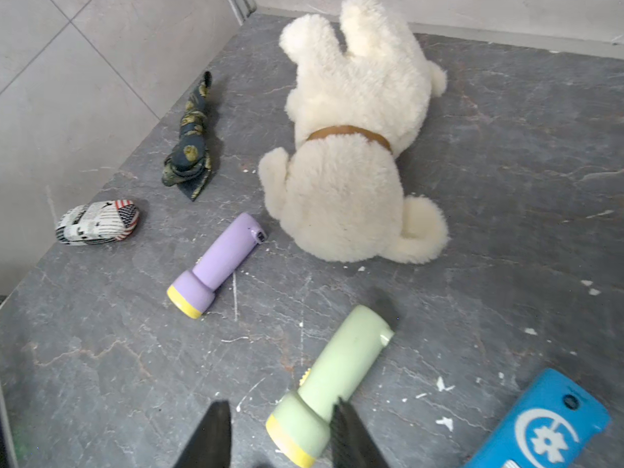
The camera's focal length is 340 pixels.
gripper aperture needed for the printed pouch at column 98, row 221? Report lengths in cm. Answer in JSON. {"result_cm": 6.2}
The rolled cloth at column 193, row 134 is how far from the camera? Report lengths in cm. Answer in JSON. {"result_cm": 49.9}
Say how far the cream plush dog at column 352, row 156 is from the printed pouch at column 98, row 221. Report lengths in cm. Answer in JSON. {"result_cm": 39.7}
